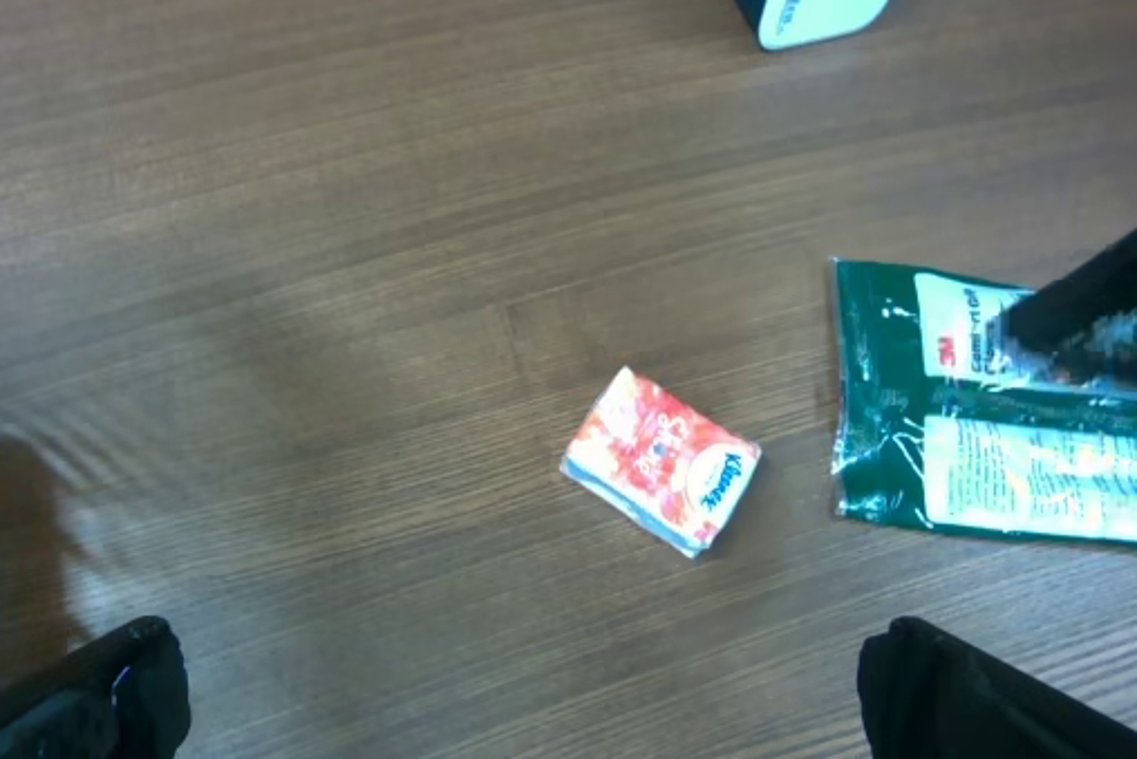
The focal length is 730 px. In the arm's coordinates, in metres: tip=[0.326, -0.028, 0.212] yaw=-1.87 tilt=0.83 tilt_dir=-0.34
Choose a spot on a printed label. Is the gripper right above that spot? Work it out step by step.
Printed label: at (1017, 478)
Where the gripper would land: (506, 672)
Gap right in the image: about 0.241 m
Gap up in the image: about 0.089 m
Image right, in the arm's axes = (cos(yaw), sin(yaw)) = (cos(-1.87), sin(-1.87)) = (-0.295, -0.956)
Image up, in the arm's axes = (-sin(yaw), cos(yaw)) = (0.956, -0.295)
Move = gap right * image right + gap up * image up = 0.241 * (-0.295, -0.956) + 0.089 * (0.956, -0.295) = (0.014, -0.257) m
New position = tip + move = (0.326, -0.028) + (0.014, -0.257) = (0.340, -0.285) m
Distance to move = sqrt(0.014^2 + (-0.257)^2) = 0.257 m
Lined up (within 0.02 m)? 0.257 >= 0.02, so no
